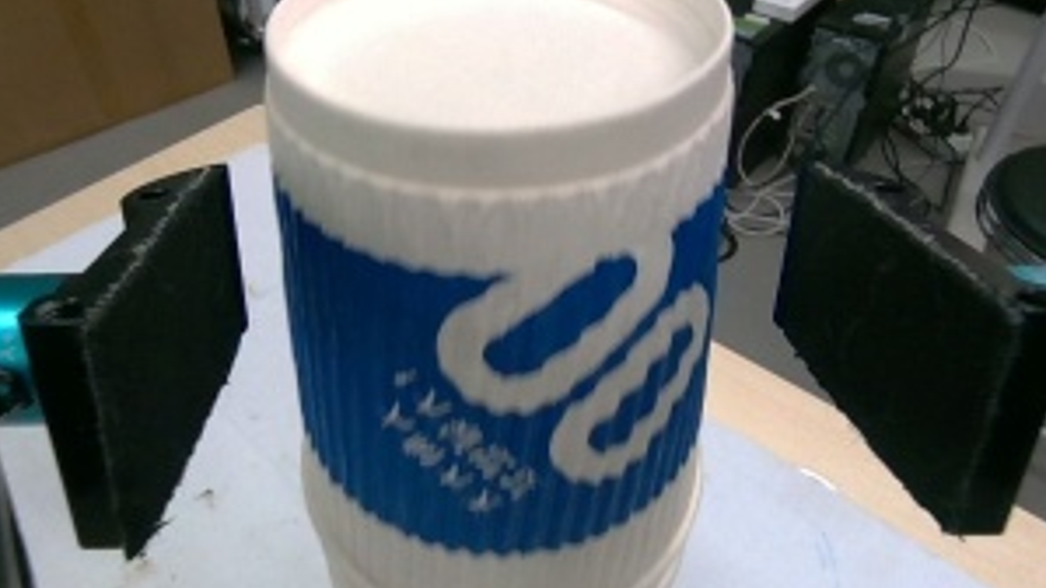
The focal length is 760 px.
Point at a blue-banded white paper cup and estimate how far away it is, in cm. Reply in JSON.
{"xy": [498, 92], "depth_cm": 9.3}
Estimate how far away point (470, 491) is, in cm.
10.5
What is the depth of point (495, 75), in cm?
9.6
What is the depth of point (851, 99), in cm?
158.2
